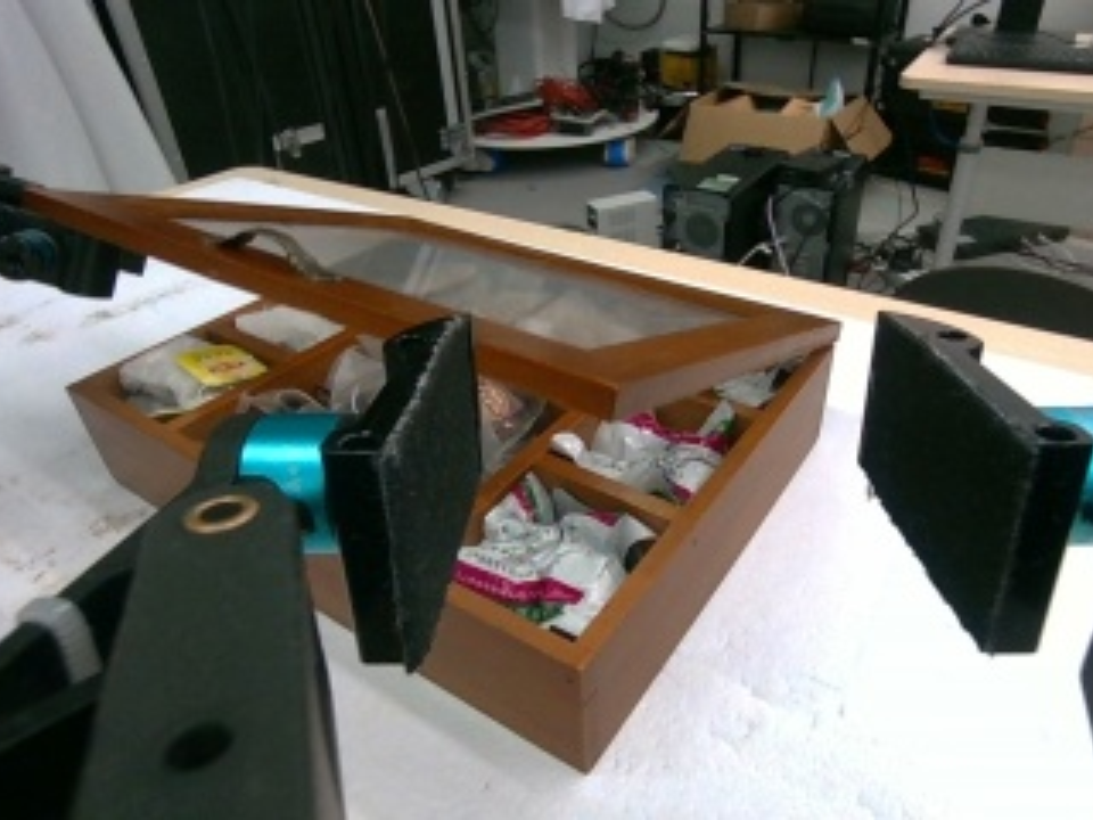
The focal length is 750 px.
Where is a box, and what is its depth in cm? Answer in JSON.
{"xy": [742, 114], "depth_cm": 237.5}
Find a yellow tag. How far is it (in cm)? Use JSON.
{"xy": [220, 367], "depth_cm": 31.2}
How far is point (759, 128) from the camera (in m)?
2.351
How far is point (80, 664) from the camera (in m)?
0.068
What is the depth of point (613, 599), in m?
0.205
